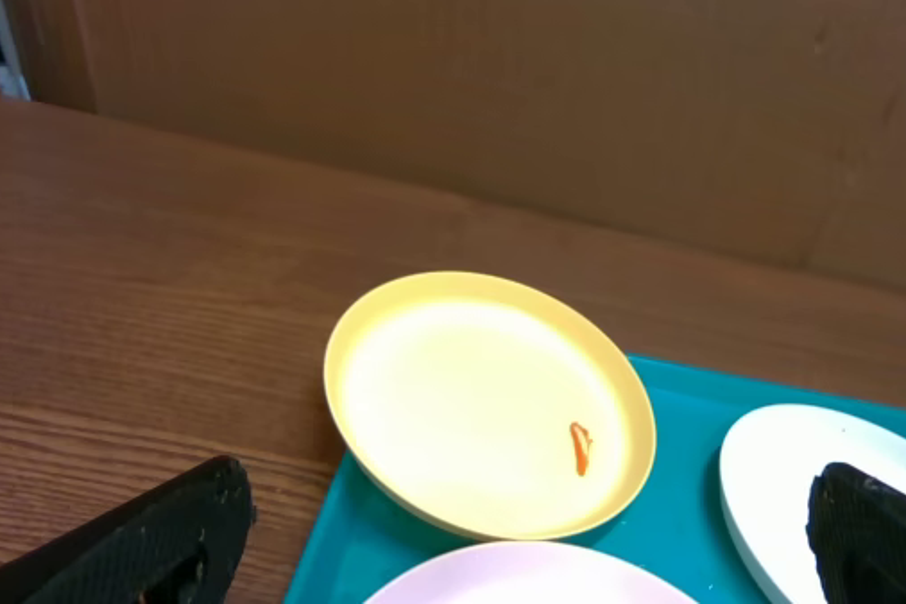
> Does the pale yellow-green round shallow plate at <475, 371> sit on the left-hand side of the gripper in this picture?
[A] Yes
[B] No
[A]
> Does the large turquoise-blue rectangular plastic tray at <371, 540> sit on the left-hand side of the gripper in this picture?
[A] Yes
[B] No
[A]
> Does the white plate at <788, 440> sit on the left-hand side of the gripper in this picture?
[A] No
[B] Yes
[A]
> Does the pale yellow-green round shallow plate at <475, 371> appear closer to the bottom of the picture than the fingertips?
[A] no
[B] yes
[A]
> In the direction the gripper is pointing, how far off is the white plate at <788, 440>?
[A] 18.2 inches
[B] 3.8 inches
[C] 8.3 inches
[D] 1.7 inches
[C]
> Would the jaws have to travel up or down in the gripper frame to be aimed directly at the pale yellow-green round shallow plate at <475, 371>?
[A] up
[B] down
[B]
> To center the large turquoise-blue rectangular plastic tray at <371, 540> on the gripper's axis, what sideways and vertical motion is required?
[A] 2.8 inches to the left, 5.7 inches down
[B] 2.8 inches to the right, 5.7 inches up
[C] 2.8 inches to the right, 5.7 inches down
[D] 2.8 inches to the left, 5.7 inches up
[A]
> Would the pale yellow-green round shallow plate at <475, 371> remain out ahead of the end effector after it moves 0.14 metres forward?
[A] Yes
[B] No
[A]
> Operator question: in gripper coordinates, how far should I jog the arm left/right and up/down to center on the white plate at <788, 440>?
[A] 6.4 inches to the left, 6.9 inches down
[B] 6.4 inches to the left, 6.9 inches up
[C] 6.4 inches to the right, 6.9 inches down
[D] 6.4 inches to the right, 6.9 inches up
[C]
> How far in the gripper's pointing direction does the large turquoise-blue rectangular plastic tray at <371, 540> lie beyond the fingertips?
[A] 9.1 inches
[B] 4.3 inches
[B]
